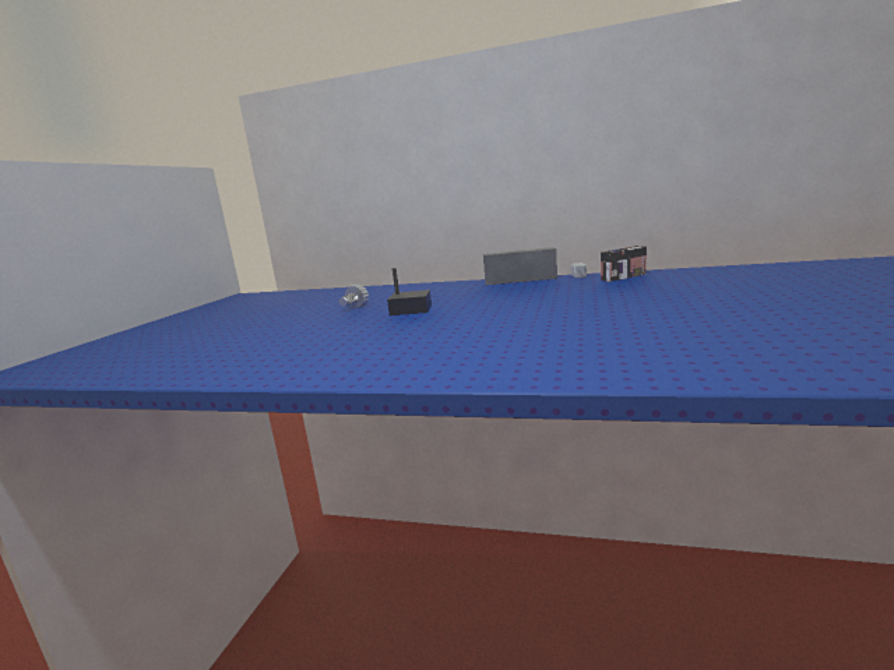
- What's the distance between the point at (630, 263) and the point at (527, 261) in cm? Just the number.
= 22
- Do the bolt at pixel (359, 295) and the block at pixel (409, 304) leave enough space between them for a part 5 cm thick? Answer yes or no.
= Yes.
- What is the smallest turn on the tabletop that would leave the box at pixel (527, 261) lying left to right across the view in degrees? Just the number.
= 3
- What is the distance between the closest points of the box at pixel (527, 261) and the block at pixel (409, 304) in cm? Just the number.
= 20
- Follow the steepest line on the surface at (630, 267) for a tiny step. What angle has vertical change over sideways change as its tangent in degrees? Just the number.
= 90
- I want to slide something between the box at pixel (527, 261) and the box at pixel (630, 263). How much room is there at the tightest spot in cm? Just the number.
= 10
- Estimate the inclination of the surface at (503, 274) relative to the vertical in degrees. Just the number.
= 0
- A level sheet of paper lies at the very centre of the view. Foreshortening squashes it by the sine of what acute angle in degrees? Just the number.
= 16
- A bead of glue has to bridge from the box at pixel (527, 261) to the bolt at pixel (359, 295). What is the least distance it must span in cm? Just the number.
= 27
